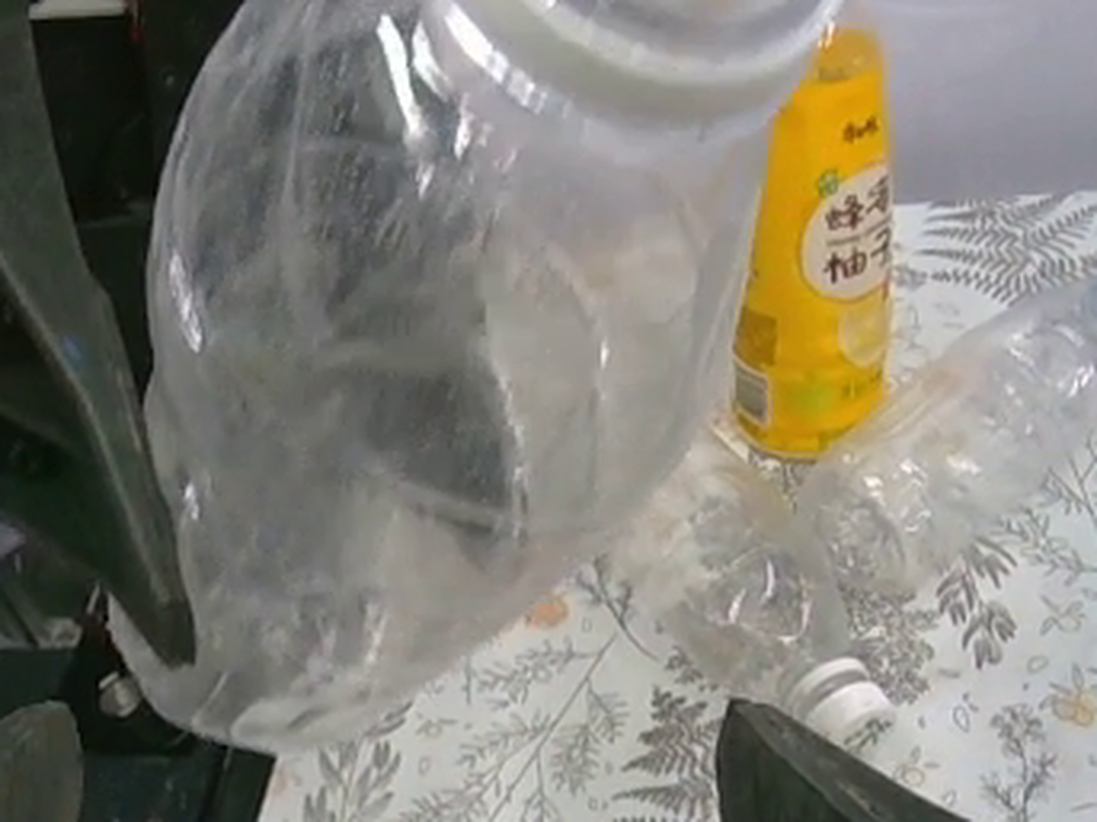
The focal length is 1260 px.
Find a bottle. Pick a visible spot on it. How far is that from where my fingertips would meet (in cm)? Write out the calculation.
Where the fingertips would meet: at (398, 729), depth ≈ 14.9 cm
Bottle: at (1009, 401), depth ≈ 52.7 cm
Ahead = object depth − fingertip depth = 52.7 − 14.9 = 37.8 cm
Right of the fingertips ≈ 25.4 cm
Down from the fingertips ≈ -8.9 cm
Distance = √(ahead² + right² + down²) = √(37.8² + 25.4² + (-8.9)²) = 46.4 cm
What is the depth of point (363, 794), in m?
0.49
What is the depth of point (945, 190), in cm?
72.2
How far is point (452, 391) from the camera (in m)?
0.11
